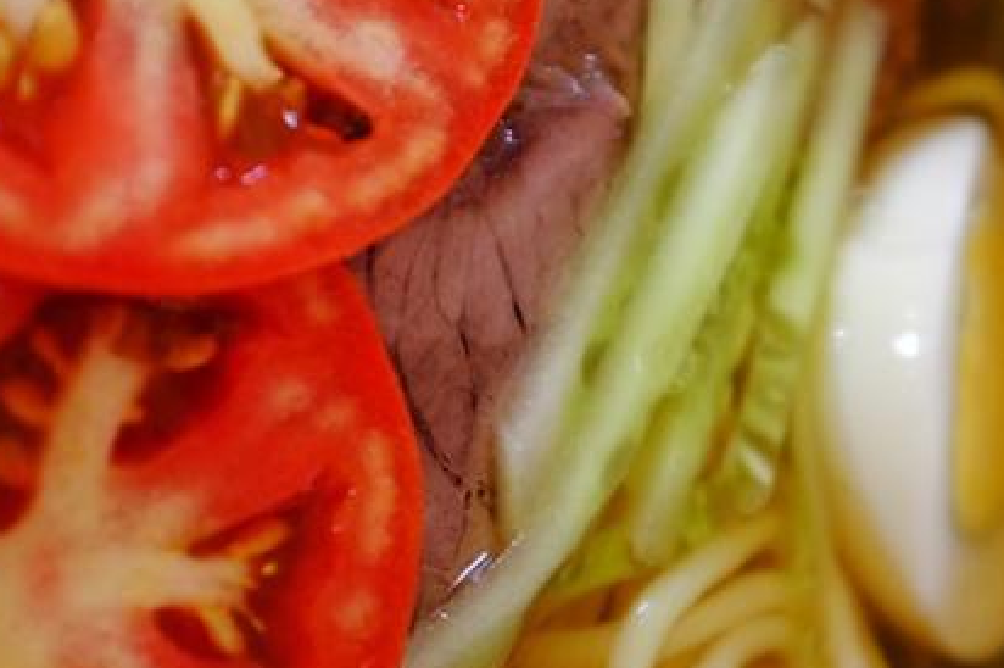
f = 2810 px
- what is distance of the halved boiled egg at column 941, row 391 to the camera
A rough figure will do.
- 27cm
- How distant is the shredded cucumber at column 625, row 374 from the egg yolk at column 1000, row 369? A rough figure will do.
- 5cm
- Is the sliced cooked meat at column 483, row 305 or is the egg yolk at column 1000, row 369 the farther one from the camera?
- the egg yolk
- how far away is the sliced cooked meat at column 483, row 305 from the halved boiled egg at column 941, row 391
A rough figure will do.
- 5cm
